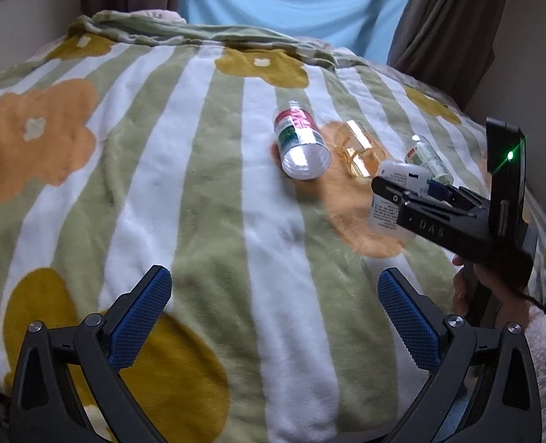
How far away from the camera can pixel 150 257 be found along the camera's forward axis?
0.684ft

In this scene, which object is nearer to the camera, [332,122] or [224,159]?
[224,159]

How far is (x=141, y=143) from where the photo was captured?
0.981ft

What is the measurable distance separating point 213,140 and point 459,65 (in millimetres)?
1406

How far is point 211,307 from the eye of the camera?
19.3 cm

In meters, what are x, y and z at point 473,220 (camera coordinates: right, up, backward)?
(0.158, -0.003, -0.147)

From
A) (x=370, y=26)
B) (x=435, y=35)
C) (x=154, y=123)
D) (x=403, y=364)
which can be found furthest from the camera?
(x=370, y=26)

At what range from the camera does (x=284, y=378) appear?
0.175 m

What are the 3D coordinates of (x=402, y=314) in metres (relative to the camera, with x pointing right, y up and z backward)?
(0.054, -0.041, -0.089)

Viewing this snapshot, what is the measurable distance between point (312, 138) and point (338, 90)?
355 mm

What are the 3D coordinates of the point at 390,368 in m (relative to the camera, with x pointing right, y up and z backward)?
(0.114, -0.149, -0.193)

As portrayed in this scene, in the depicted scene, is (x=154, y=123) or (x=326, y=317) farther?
(x=154, y=123)

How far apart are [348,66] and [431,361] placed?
2.624 ft

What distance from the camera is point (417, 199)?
0.174 meters

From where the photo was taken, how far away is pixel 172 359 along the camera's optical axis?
0.163 metres

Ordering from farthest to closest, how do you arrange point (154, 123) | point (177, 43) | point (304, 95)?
point (177, 43)
point (304, 95)
point (154, 123)

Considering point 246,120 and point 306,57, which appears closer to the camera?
point 246,120

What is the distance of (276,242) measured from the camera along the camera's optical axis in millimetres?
251

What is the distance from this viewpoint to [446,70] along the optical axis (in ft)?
2.901

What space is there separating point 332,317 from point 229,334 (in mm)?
94

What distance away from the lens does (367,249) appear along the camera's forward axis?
0.280 m

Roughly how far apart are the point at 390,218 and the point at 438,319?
16.7 centimetres

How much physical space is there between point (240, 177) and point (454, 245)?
0.244m
